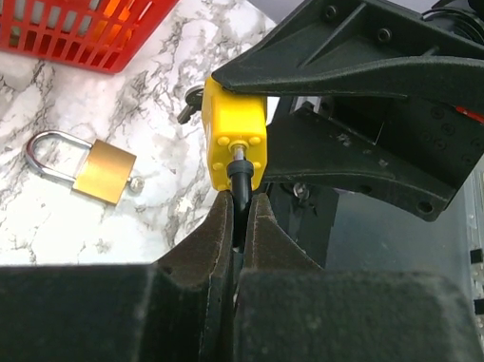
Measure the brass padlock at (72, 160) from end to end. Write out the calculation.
Physical size: about 13.1 cm
Edge pixels: (27, 144), (143, 185)
Size in pixels = sqrt((143 - 27)^2 + (185 - 144)^2) = 123 px
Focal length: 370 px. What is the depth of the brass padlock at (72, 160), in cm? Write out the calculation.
Depth = focal length * physical size / size in pixels = 370 * 13.1 / 123 = 39.4 cm
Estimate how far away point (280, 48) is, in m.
0.17
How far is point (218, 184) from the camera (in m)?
0.17
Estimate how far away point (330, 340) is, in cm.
3.0
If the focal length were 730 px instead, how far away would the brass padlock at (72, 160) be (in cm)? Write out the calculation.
Depth = focal length * physical size / size in pixels = 730 * 13.1 / 123 = 77.7 cm
